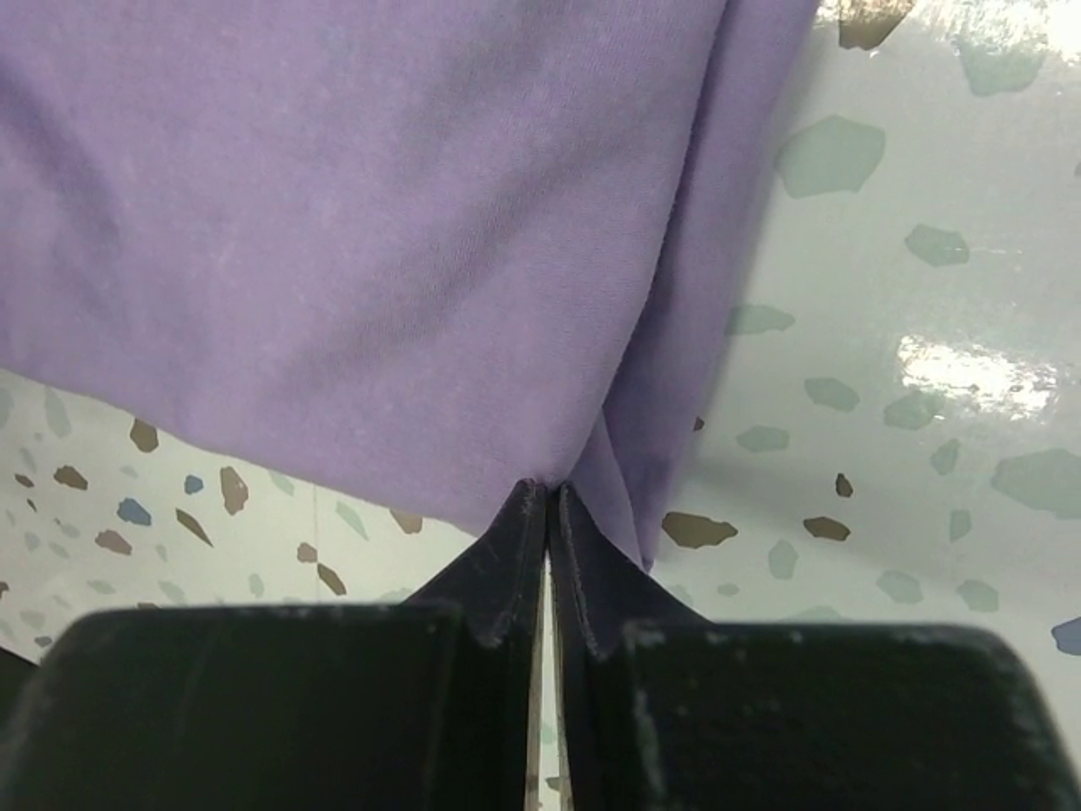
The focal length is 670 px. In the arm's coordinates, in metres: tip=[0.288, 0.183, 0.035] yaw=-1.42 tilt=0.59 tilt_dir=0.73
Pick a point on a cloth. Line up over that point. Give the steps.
Cloth: pixel (399, 252)
Going straight down, the gripper lands at: (585, 447)
Gap right in the image ≈ -0.032 m
Gap up in the image ≈ 0.052 m
Image right, in the arm's axes = (cos(yaw), sin(yaw)) = (cos(-1.42), sin(-1.42)) = (0.150, -0.989)
Image up, in the arm's axes = (-sin(yaw), cos(yaw)) = (0.989, 0.150)
Move = gap right × image right + gap up × image up = -0.032 × (0.150, -0.989) + 0.052 × (0.989, 0.150) = (0.047, 0.039) m
New position = tip + move = (0.288, 0.183) + (0.047, 0.039) = (0.335, 0.222) m
Distance to move = √(0.047² + 0.039²) = 0.061 m
Lined up before the move (within 0.02 m)? 0.061 ≥ 0.02, so no
